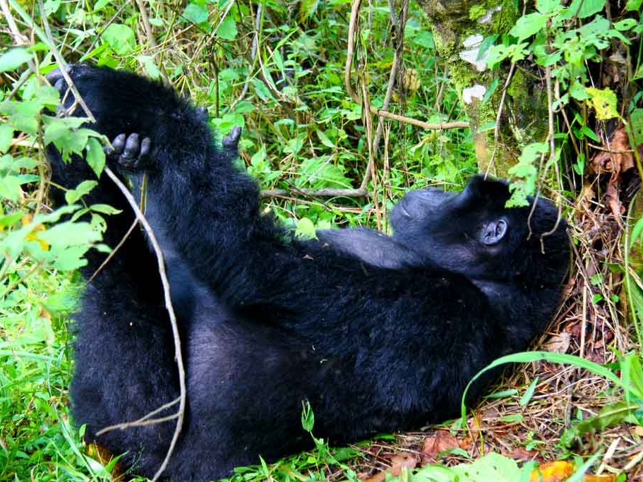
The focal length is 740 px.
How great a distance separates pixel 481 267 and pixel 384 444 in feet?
2.73

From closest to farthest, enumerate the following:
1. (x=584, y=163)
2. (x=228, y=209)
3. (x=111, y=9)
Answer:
(x=228, y=209) < (x=584, y=163) < (x=111, y=9)

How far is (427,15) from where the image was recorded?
3.39 meters

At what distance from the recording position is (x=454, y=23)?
3303 mm

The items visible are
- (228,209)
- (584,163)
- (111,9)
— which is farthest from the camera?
(111,9)

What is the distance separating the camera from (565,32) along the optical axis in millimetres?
2725

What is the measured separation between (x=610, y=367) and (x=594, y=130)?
1006mm

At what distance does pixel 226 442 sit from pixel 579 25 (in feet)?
6.93

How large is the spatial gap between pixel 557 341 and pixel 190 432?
5.09 feet

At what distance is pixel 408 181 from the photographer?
4327mm

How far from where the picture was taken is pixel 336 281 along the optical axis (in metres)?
2.71

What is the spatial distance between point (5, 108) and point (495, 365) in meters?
1.77

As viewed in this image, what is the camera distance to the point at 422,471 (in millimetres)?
2443

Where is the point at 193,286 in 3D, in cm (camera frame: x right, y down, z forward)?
(-50, 18, 288)

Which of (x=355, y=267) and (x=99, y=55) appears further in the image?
(x=99, y=55)

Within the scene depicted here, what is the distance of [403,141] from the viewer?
452 centimetres

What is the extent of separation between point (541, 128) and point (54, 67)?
2.03 m

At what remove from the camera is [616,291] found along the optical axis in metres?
3.11

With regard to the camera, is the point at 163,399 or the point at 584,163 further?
the point at 584,163

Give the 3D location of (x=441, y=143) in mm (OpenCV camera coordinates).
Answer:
(692, -562, 4292)

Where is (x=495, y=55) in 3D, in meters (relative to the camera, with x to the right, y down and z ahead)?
(0.61, -0.65, 2.62)

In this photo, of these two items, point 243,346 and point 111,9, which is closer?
point 243,346

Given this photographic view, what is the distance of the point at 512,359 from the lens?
253cm
